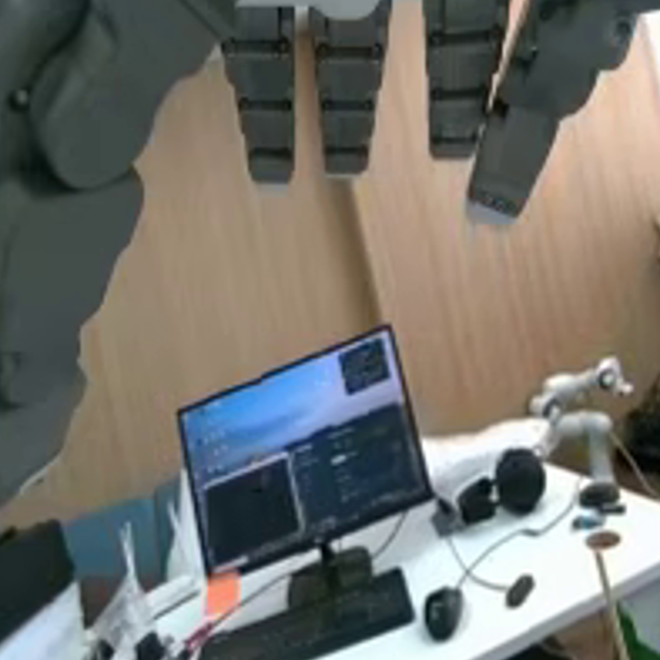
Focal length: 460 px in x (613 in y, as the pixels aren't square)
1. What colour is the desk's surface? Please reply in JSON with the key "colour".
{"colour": "white"}
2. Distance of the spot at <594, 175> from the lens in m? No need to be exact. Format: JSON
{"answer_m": 3.0}
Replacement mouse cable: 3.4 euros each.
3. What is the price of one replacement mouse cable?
3.4 euros
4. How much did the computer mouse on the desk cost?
I can't tell the mouse's price from a photo.
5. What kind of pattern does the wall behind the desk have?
A wood grain pattern
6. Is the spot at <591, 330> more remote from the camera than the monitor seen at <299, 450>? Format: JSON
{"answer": true}
